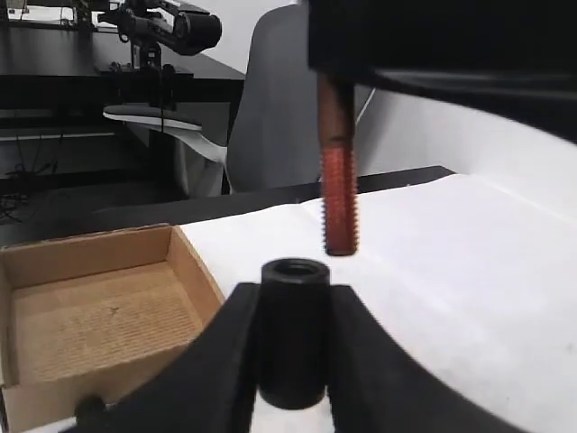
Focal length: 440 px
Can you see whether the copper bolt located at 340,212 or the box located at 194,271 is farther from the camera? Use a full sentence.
Between the copper bolt located at 340,212 and the box located at 194,271, the more distant from the lens is the box.
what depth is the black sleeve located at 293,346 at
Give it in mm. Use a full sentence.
From where the picture was taken, the black sleeve located at 293,346 is about 104 millimeters away.
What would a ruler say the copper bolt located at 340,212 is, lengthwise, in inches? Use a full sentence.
Along its longest axis, the copper bolt located at 340,212 measures 1.6 inches.
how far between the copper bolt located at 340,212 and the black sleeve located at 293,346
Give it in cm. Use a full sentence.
The 3D distance between the copper bolt located at 340,212 and the black sleeve located at 293,346 comes to 3.4 centimeters.
